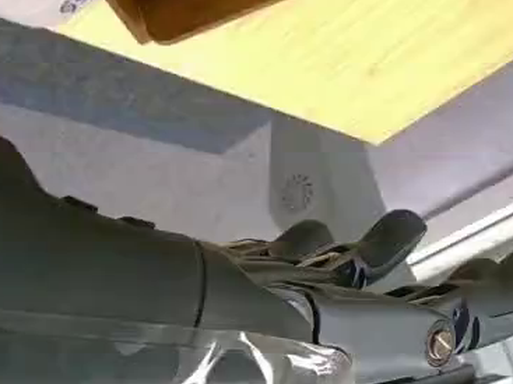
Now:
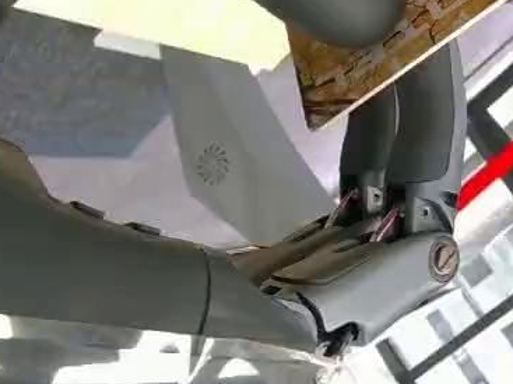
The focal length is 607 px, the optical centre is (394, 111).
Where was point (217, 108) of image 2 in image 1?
[313, 137]
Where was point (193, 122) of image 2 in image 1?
[288, 145]
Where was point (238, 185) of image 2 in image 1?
[317, 216]
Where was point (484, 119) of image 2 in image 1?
out of view
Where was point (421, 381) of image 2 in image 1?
out of view
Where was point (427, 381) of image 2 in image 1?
out of view
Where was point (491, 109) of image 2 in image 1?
out of view
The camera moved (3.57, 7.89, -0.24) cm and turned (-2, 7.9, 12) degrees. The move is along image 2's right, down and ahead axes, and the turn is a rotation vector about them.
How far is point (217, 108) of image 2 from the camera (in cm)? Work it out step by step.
Match in image 1: (313, 137)
Lens distortion: small
With the camera's turn undone = (313, 137) rotated by (2, -7.9, -12) degrees = (232, 142)
Parallax in y = 142 − 108 = 34 px
Pixels from centre = 142 − 111 = 31 px
Depth = (focal length × move down − pixels from centre × move ahead) / parallax = (607 × 7.89 − 31 × (-0.24)) / 34 = (4789.23 − (-7.44)) / 34 = 4796.67 / 34 = 141.1 cm
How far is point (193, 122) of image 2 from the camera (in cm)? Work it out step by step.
Match in image 1: (288, 145)
Lens distortion: small
With the camera's turn undone = (288, 145) rotated by (2, -7.9, -12) degrees = (208, 156)
Parallax in y = 156 − 122 = 34 px
Pixels from centre = 156 − 111 = 45 px
Depth = (focal length × move down − pixels from centre × move ahead) / parallax = (607 × 7.89 − 45 × (-0.24)) / 34 = (4789.23 − (-10.8)) / 34 = 4800.03 / 34 = 141.2 cm
